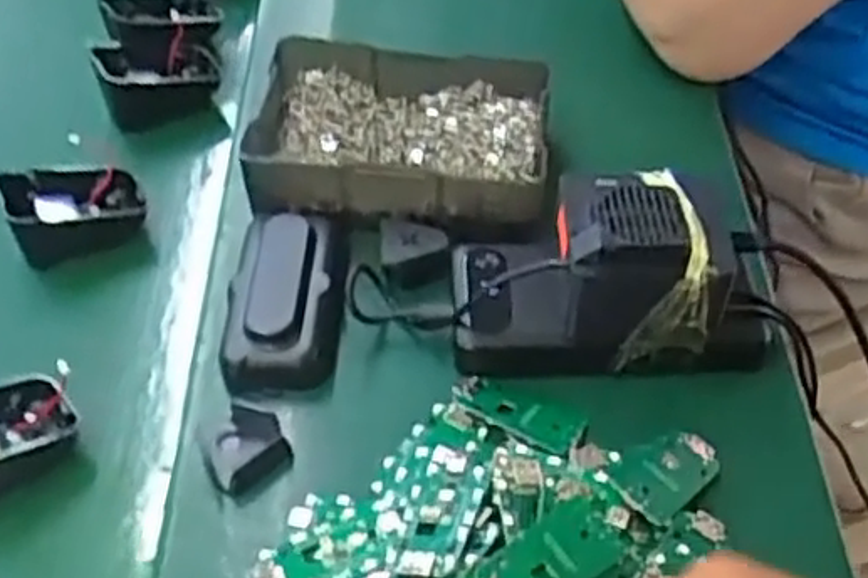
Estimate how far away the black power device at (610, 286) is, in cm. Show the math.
Edge pixels: (451, 282), (745, 270)
Actual span ~ 14.3 cm
Span in the image = sqrt((745 - 451)**2 + (282 - 270)**2) = 294 px
Focal length ~ 1030 px
Depth = focal length * actual span / span in the image = 1030 * 14.3 / 294 = 50.1 cm
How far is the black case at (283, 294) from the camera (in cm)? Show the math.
Edge pixels: (299, 213), (272, 396)
Actual span ~ 9.2 cm
Span in the image = sqrt((299 - 272)**2 + (396 - 213)**2) = 185 px
Depth = focal length * actual span / span in the image = 1030 * 9.2 / 185 = 51.2 cm
